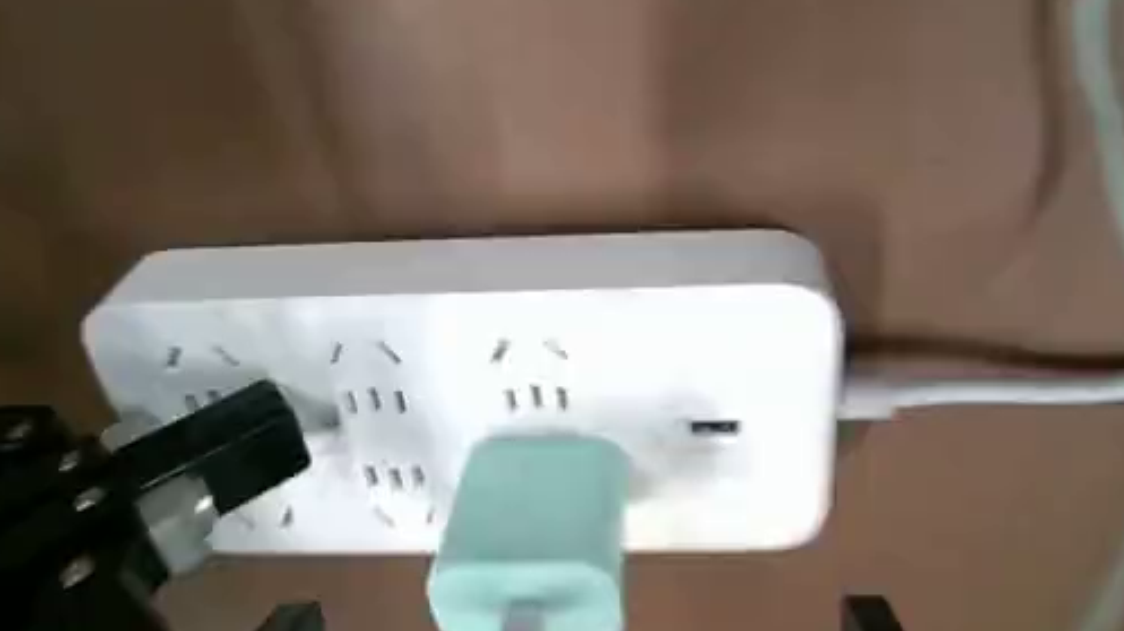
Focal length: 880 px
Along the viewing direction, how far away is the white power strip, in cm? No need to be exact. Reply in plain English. From the viewpoint of this photo, the white power strip is 21 cm away.
